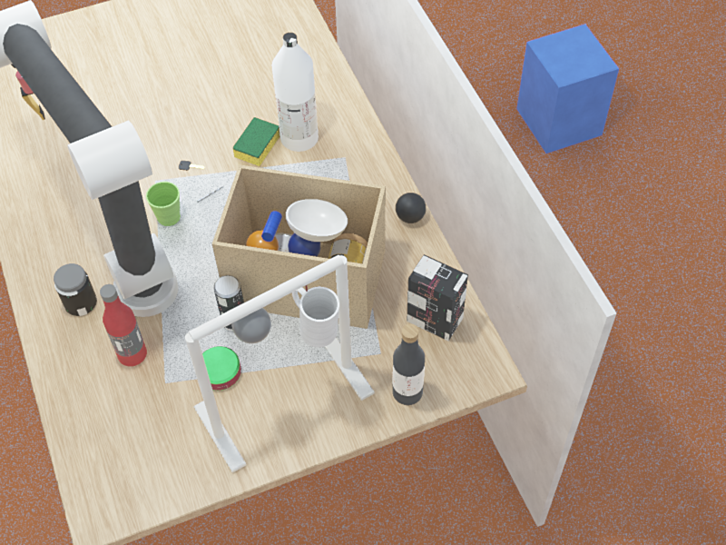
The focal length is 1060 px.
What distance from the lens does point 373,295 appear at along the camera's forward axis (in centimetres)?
218.7

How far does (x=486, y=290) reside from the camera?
8.492ft

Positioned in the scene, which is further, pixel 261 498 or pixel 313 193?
pixel 261 498

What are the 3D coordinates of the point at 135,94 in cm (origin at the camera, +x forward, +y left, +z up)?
(255.2, 54.6, 42.8)

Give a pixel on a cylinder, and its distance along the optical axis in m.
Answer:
[271,226], 2.103 m

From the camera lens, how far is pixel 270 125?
8.013ft

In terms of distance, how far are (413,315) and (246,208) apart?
41.7 cm

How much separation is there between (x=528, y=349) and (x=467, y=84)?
617mm

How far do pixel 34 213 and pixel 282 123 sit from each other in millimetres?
584

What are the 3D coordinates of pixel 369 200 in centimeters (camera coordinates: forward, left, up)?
(213.5, -1.4, 14.5)

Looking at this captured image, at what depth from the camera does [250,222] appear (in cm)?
228.2

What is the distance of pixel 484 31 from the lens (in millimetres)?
3899

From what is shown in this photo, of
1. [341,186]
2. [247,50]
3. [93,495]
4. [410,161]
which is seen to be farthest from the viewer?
[410,161]

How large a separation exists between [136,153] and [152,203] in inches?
22.38

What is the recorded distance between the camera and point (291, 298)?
213.1 centimetres

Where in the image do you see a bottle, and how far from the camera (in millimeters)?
[122,328], 2016 millimeters

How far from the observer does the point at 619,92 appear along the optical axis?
3.719 m

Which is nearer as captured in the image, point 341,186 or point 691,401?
point 341,186

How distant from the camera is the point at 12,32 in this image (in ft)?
6.693
